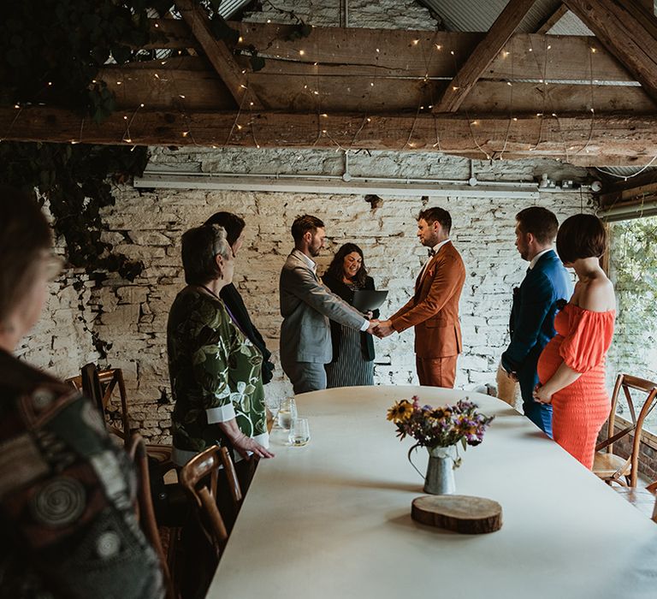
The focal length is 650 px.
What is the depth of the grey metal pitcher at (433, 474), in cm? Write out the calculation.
Endpoints: (430, 447), (430, 494)
Physical size ≈ 14.8 cm
Apparent size = 494 − 447 = 47 px
Distance from the camera = focal length × physical size / apparent size = 650 × 14.8 / 47 = 204.7 cm
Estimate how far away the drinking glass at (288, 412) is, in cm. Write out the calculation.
Endpoints: (287, 398), (287, 430)
Physical size ≈ 13.4 cm
Apparent size = 430 − 398 = 32 px
Distance from the camera = focal length × physical size / apparent size = 650 × 13.4 / 32 = 272.2 cm
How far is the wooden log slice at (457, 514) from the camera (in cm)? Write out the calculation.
Endpoints: (411, 509), (502, 519)
Physical size ≈ 25.7 cm
Apparent size = √((502 − 411)² + (519 − 509)²) = 92 px
Distance from the camera = focal length × physical size / apparent size = 650 × 25.7 / 92 = 181.6 cm
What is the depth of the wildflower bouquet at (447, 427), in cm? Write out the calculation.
Endpoints: (386, 413), (493, 419)
Physical size ≈ 32.9 cm
Apparent size = √((493 − 386)² + (419 − 413)²) = 107 px
Distance from the camera = focal length × physical size / apparent size = 650 × 32.9 / 107 = 199.9 cm
